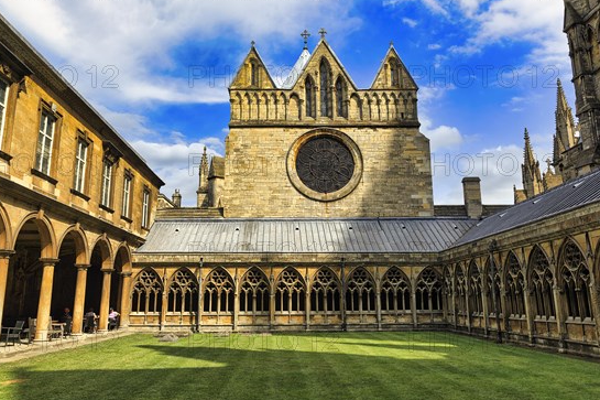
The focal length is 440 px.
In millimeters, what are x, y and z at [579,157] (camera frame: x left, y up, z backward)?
(-21377, 3292, -33840)

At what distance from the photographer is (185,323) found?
21929 mm

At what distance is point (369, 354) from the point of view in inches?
518

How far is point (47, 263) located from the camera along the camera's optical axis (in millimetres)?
15084

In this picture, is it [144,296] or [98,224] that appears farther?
[144,296]

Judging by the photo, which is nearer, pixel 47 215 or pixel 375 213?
pixel 47 215

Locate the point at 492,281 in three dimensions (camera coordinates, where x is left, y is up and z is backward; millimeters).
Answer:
(-7446, -3144, -17134)

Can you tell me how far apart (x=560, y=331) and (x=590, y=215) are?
12.3 ft

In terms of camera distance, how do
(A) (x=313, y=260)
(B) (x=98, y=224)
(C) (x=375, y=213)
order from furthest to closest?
(C) (x=375, y=213)
(A) (x=313, y=260)
(B) (x=98, y=224)

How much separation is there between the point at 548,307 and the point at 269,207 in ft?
59.6

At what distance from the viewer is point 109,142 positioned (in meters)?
19.8

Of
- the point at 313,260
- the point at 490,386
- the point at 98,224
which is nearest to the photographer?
the point at 490,386

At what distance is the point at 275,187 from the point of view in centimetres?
2940

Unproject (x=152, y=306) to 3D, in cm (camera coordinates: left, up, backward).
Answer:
(754, -545, -2253)

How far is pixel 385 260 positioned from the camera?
72.8 feet

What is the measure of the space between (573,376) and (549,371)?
60 cm

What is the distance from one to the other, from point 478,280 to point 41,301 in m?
16.8

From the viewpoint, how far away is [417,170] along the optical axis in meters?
29.8

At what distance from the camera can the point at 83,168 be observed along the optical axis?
703 inches

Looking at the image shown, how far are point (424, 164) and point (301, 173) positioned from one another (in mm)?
8367

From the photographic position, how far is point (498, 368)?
34.7ft

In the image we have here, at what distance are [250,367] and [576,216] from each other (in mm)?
10033

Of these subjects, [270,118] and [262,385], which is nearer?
[262,385]
